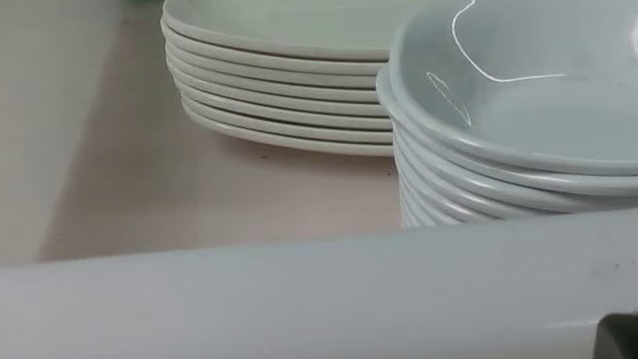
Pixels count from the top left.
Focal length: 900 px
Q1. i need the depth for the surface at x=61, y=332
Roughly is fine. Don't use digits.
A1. sixteen centimetres

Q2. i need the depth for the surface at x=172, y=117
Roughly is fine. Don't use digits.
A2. forty-nine centimetres

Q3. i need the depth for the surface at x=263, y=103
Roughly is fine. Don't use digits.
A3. forty-one centimetres

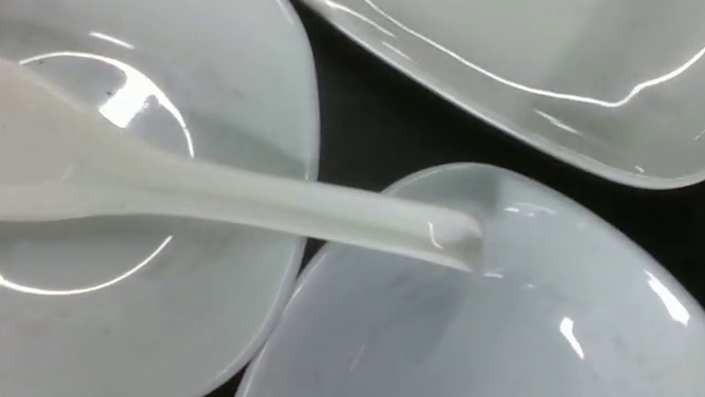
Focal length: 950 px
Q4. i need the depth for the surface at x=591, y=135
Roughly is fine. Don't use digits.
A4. twenty-eight centimetres

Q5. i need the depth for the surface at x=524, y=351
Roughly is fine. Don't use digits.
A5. twenty-seven centimetres

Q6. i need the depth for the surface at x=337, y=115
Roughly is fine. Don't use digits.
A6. twenty-seven centimetres

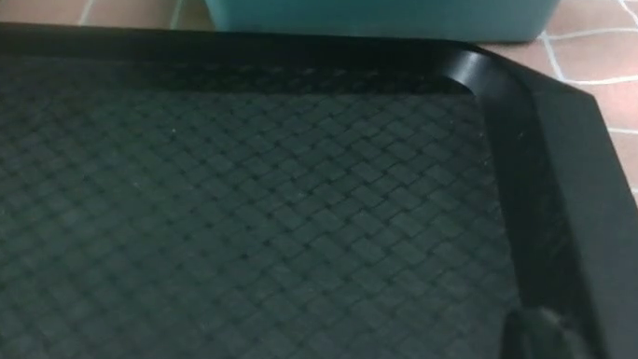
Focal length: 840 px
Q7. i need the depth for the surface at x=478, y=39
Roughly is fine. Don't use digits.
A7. forty-three centimetres

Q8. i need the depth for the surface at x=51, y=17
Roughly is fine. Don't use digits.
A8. forty-five centimetres

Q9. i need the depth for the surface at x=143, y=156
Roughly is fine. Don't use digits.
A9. thirty-five centimetres

